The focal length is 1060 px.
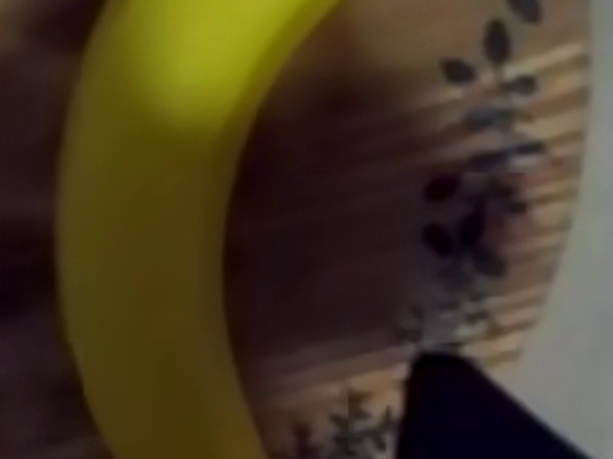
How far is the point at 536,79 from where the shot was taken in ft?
0.667

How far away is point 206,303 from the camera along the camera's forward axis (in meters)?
0.184

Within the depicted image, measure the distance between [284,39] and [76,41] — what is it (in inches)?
1.87

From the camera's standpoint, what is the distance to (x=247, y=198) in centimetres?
20.9

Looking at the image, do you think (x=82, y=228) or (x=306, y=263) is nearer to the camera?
(x=82, y=228)

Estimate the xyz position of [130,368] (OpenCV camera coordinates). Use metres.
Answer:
(-0.031, 0.025, 0.185)

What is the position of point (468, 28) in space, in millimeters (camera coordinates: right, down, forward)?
(32, -39, 201)

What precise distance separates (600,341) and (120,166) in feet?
0.386

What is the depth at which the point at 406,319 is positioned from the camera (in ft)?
0.701

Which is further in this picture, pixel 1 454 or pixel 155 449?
pixel 1 454

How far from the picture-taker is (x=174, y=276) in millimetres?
180

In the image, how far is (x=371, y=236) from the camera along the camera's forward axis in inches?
8.28

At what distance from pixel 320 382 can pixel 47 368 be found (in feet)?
0.188

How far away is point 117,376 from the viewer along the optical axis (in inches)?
7.31

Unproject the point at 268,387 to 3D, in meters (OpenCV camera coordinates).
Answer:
(-0.008, 0.033, 0.217)

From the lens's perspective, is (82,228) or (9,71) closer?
(82,228)

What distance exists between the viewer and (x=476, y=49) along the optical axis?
0.202 m

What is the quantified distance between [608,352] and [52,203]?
12.7cm

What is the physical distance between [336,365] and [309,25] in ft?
0.235

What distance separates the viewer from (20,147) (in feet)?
0.678

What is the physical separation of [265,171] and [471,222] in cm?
4.2
